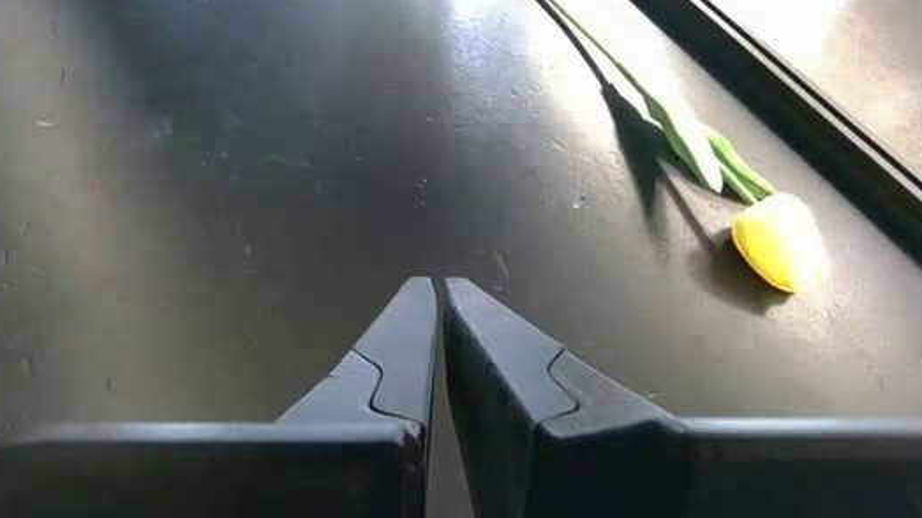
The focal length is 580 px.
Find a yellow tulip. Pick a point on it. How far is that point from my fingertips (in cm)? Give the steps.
Where the fingertips would meet: at (451, 307), depth ≈ 10.9 cm
Yellow tulip: at (776, 235), depth ≈ 26.5 cm
Ahead = object depth - fingertip depth = 26.5 - 10.9 = 15.6 cm
Right of the fingertips ≈ 16.7 cm
Down from the fingertips ≈ -0.6 cm
Total distance = sqrt(ahead^2 + right^2 + down^2) = sqrt(15.6^2 + 16.7^2 + (-0.6)^2) = 22.9 cm
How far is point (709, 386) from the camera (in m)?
0.24
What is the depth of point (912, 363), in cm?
26.5
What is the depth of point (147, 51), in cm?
30.9
